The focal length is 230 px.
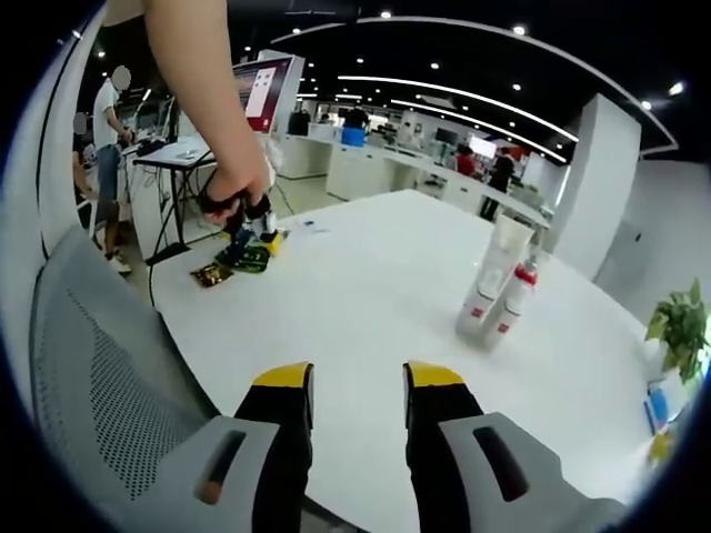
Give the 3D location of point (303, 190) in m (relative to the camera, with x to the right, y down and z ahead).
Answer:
(-0.765, -1.022, 3.186)

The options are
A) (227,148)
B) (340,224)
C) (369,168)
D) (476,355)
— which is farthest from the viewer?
(369,168)

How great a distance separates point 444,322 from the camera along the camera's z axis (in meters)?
0.353

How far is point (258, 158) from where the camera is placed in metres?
0.249

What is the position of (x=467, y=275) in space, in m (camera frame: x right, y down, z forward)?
(0.252, 0.032, 0.499)

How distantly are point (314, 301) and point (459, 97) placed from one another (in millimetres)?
5857

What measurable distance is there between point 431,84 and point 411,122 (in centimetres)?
114.5

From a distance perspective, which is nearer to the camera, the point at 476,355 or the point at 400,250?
the point at 476,355

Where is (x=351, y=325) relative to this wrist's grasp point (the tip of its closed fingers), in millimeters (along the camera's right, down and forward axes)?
(-19, 32, 187)

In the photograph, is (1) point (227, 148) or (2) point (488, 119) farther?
(2) point (488, 119)

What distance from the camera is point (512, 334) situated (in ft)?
1.147

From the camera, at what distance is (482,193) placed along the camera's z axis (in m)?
2.052

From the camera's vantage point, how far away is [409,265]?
0.487 meters

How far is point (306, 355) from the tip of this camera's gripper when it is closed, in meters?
0.158

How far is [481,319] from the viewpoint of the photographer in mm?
296

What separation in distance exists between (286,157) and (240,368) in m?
3.792

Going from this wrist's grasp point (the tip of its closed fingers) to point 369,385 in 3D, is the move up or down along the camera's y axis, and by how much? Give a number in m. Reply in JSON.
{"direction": "down", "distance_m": 0.084}

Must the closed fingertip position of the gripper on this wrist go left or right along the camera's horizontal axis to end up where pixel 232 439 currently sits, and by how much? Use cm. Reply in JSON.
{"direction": "left", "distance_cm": 4.7}

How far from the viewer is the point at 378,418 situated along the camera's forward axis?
0.673 ft

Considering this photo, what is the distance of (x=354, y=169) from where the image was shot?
2.813m

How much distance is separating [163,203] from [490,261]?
5.905ft

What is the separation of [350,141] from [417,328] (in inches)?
119.57

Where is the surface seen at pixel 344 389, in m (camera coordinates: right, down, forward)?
(-0.014, 0.139, 0.230)

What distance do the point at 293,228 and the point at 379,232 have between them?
0.705 feet

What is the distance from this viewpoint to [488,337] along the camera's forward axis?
29.5cm

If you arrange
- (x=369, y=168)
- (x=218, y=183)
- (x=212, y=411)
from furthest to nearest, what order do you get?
(x=369, y=168), (x=218, y=183), (x=212, y=411)
